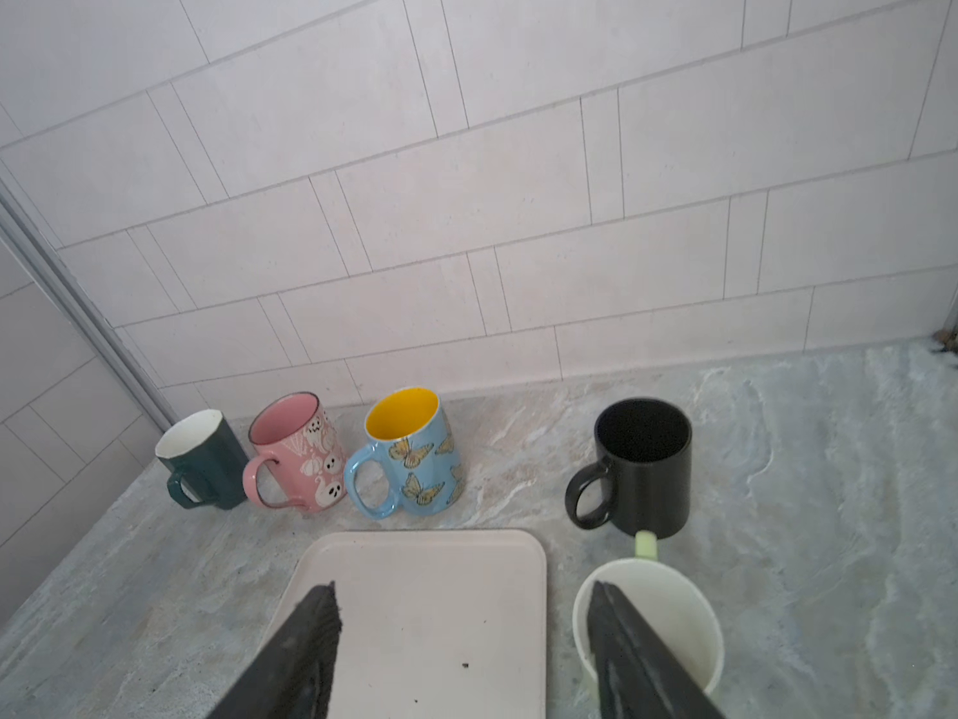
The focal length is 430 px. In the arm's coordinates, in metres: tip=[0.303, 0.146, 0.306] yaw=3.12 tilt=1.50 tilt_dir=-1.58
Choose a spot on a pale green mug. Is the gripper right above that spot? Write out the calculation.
Pale green mug: at (668, 609)
Spot straight below the gripper: below the image
Gap right in the image ≈ 0.082 m
Gap up in the image ≈ 0.106 m
Image right, in the arm's axes = (cos(yaw), sin(yaw)) = (cos(3.12), sin(3.12)) = (-1.000, 0.022)
Image up, in the arm's axes = (-sin(yaw), cos(yaw)) = (-0.022, -1.000)
Move = gap right * image right + gap up * image up = 0.082 * (-1.000, 0.022) + 0.106 * (-0.022, -1.000) = (-0.084, -0.104) m
Goal = tip + move = (0.303, 0.146) + (-0.084, -0.104) = (0.219, 0.042) m
Distance to move = sqrt((-0.084)^2 + (-0.104)^2) = 0.134 m
Lined up (within 0.02 m)? 0.134 >= 0.02, so no
